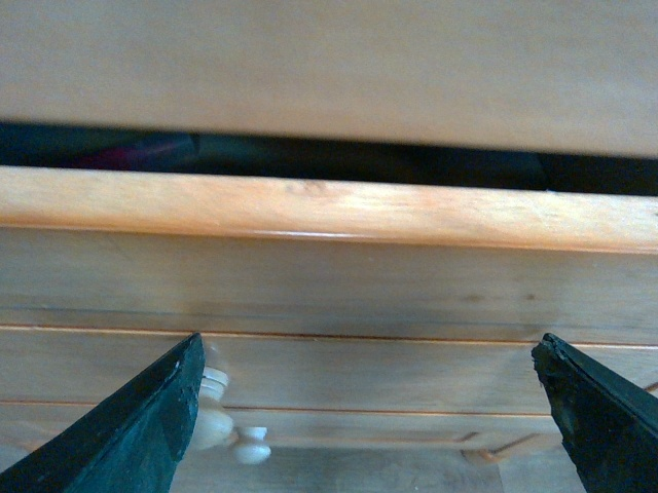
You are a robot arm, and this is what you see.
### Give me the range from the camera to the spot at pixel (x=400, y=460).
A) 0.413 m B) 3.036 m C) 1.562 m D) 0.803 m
A) 0.413 m

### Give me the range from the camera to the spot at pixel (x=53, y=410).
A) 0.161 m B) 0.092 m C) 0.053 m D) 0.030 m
A) 0.161 m

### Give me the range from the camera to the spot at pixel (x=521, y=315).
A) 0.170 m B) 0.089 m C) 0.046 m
B) 0.089 m

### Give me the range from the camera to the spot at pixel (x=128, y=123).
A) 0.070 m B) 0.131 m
A) 0.070 m

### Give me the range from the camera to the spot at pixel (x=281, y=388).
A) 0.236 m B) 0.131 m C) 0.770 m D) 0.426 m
B) 0.131 m

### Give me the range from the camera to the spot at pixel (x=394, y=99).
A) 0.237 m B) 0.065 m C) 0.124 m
B) 0.065 m

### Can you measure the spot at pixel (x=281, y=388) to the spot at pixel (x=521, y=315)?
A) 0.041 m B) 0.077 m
B) 0.077 m

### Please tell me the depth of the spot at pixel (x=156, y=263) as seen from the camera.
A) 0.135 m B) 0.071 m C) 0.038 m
B) 0.071 m

